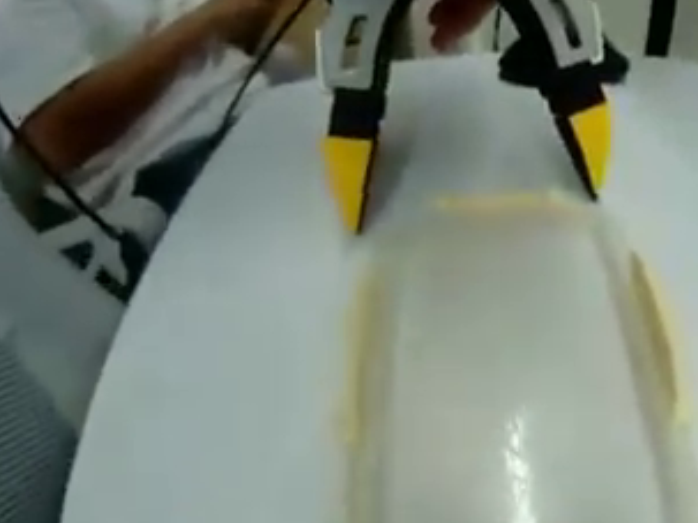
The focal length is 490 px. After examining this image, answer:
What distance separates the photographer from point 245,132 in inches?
15.35

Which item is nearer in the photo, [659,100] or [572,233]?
[572,233]

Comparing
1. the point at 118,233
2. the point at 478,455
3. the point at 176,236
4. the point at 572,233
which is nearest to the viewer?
the point at 478,455

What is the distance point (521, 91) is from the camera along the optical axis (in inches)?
13.28

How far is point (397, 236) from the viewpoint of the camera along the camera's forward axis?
236mm

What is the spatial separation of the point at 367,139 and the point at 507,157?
0.094 m

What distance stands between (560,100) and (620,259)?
0.078 m

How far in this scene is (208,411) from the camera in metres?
0.191

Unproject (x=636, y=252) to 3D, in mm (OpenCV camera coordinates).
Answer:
(126, -9, 192)

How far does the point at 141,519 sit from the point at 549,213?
8.97 inches

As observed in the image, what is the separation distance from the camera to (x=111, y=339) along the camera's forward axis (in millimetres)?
259

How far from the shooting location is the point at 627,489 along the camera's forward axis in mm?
120

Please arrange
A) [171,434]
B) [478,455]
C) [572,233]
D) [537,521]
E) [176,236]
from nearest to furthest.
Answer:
[537,521], [478,455], [171,434], [572,233], [176,236]

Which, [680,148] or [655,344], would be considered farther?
[680,148]

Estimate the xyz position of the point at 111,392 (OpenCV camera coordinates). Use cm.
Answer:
(-12.3, 5.4, 21.9)

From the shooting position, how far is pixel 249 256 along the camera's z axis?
0.258 metres

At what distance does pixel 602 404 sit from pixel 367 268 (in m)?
0.120

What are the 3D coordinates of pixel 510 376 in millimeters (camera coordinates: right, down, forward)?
(57, 41, 163)

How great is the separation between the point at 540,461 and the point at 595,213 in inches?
5.31

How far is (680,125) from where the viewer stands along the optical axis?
0.273m

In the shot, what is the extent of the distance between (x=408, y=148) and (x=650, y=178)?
5.66 inches

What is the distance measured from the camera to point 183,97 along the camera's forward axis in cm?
64.1

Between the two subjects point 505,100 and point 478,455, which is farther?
point 505,100
